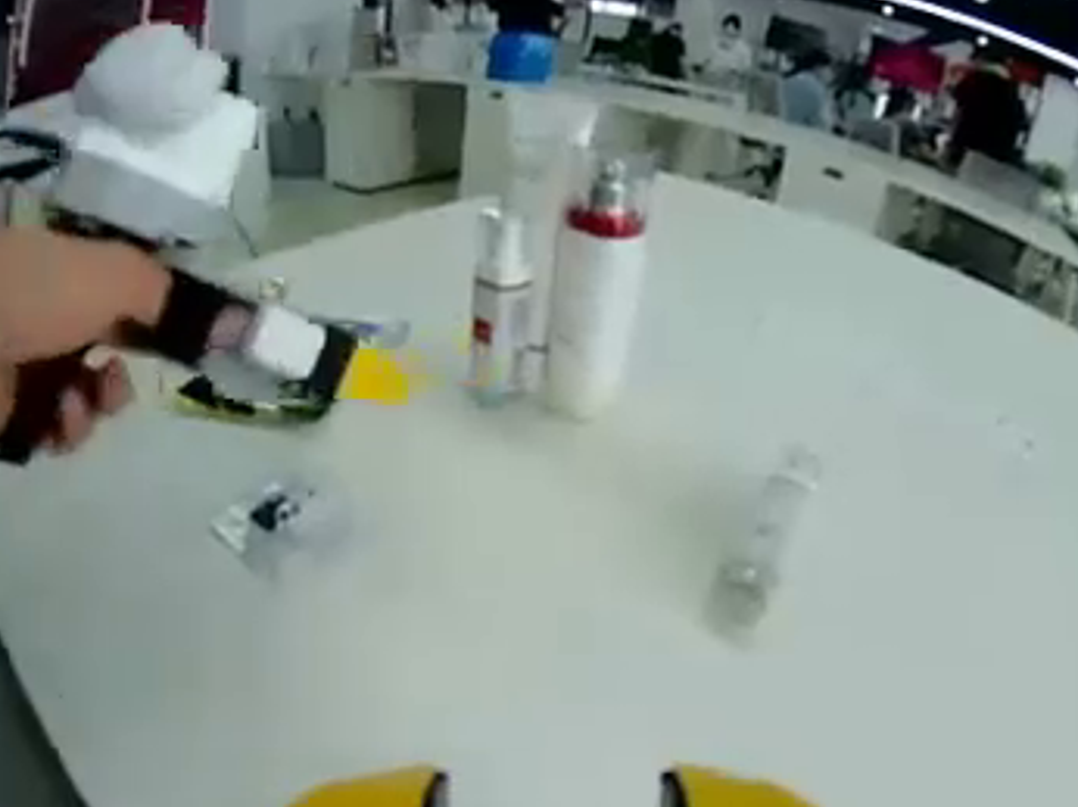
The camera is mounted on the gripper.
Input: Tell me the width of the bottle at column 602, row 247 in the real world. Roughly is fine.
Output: 5 centimetres
